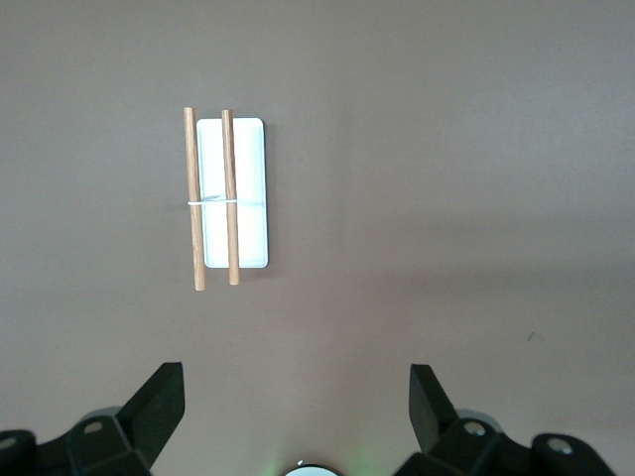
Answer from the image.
Tell me how far into the scene the rack @ <229, 194> sits, measured from the camera.
=> roughly 56.0 centimetres
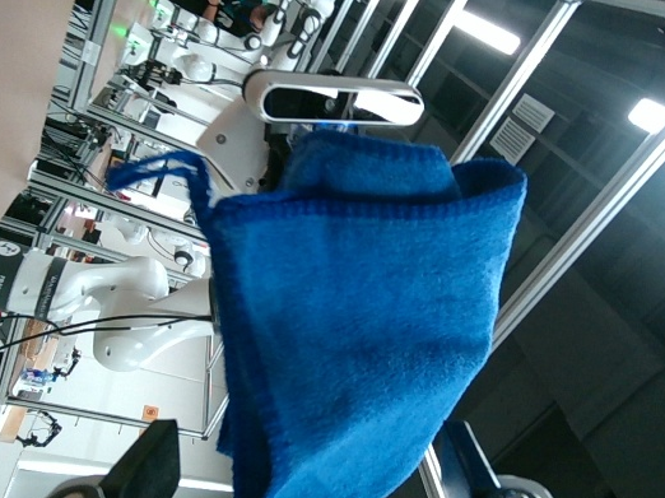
Tell me how far into the scene pixel <589, 394> sits, measured from the camera.
=> roughly 231.7 centimetres
